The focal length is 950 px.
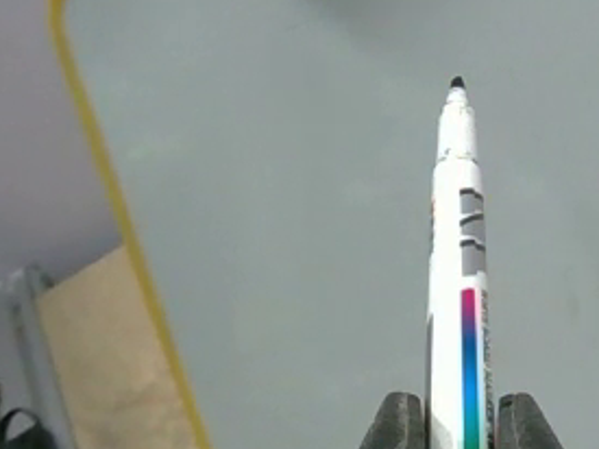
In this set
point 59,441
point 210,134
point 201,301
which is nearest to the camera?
point 210,134

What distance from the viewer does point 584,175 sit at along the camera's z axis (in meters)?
0.307

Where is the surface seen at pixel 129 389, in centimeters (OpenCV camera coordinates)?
(-10.8, 10.9, 64.3)

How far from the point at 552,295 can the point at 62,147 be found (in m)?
0.514

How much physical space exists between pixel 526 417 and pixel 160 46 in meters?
0.281

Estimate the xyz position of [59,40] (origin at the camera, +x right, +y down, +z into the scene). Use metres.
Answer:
(-0.091, -0.071, 0.401)

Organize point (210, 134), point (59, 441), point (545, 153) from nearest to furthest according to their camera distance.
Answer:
point (545, 153) < point (210, 134) < point (59, 441)

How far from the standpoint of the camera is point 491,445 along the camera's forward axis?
0.414 feet

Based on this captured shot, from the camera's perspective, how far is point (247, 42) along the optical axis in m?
0.356

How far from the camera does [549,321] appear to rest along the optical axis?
334 mm

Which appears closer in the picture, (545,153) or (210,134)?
(545,153)

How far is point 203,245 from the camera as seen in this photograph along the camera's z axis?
40.5 centimetres

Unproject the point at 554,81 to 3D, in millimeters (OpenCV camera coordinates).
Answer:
(83, -46, 301)

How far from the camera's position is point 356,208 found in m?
0.359

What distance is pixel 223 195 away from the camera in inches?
15.31

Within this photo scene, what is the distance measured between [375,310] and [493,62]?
0.113 m

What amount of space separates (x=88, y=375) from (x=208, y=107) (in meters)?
0.349

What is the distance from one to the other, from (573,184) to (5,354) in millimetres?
530

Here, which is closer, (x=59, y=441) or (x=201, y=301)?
(x=201, y=301)

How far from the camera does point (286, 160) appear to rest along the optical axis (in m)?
0.367

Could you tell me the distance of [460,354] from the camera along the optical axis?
14.3 centimetres

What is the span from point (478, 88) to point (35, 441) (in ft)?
1.371
